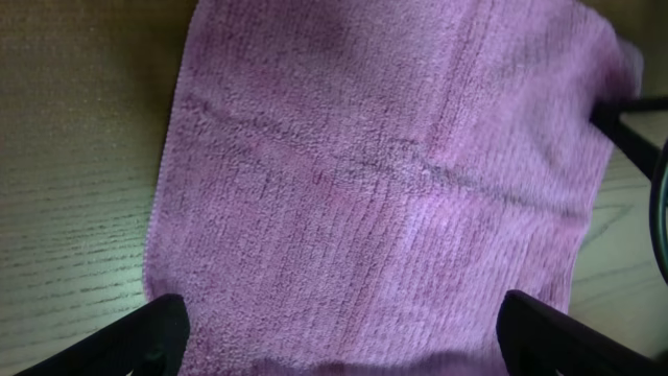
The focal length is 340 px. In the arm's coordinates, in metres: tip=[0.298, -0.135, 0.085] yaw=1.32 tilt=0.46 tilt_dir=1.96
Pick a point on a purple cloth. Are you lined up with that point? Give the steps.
Purple cloth: at (386, 156)
Spot straight below the gripper: (269, 219)
Gap right in the image ~ 0.067 m
Gap up in the image ~ 0.033 m
Image right, in the arm's axes = (cos(yaw), sin(yaw)) = (cos(1.32), sin(1.32)) = (0.248, 0.969)
Image up, in the arm's axes = (-sin(yaw), cos(yaw)) = (-0.969, 0.248)
Move = gap right * image right + gap up * image up = 0.067 * (0.248, 0.969) + 0.033 * (-0.969, 0.248) = (-0.015, 0.073) m
New position = tip + move = (0.298, -0.135) + (-0.015, 0.073) = (0.283, -0.062) m
Distance to move = sqrt((-0.015)**2 + 0.073**2) = 0.075 m
Lined up (within 0.02 m)? 0.075 >= 0.02, so no
